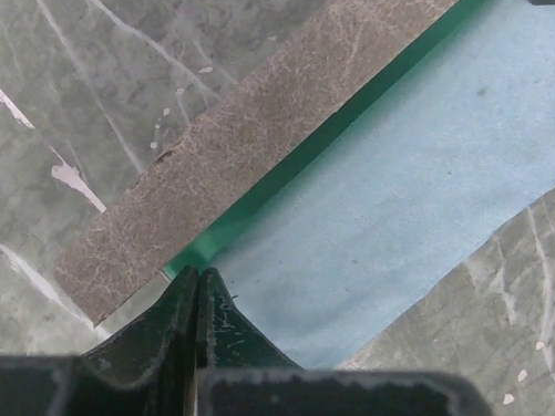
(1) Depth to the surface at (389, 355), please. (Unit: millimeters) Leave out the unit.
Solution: 190
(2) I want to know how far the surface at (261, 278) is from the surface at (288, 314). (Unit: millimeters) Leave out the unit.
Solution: 17
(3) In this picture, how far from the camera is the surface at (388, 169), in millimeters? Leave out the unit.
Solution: 163
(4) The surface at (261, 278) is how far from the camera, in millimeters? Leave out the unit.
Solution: 168
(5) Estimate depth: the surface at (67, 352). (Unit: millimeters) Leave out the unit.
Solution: 182
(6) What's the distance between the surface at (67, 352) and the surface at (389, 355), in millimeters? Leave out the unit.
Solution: 128
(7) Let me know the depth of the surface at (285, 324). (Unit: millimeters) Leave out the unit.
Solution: 173
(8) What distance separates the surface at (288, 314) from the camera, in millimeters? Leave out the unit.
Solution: 172
